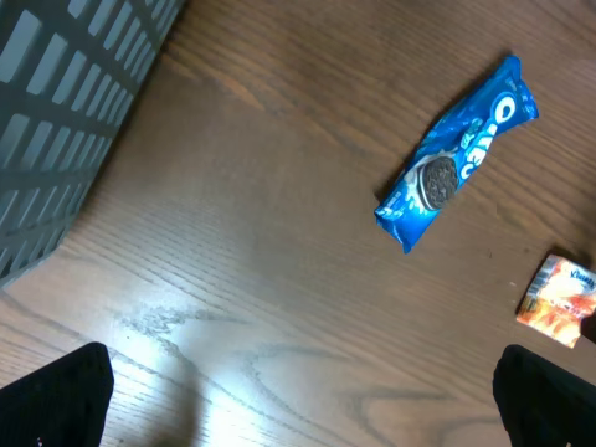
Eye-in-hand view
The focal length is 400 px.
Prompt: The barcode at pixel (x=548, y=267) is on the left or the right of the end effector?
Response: right

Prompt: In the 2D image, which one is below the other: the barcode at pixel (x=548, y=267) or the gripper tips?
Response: the gripper tips

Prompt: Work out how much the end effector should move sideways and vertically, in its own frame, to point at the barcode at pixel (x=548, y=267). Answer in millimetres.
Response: right by 239, down by 135

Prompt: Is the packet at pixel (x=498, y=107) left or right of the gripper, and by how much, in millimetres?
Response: right by 167

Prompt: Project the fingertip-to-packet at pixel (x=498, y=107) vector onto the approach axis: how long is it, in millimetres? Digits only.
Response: 276

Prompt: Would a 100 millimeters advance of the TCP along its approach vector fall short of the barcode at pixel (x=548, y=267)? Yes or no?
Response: yes

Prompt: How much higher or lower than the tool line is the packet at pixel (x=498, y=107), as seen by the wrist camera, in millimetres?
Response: up by 12

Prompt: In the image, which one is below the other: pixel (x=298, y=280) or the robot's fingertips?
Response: the robot's fingertips

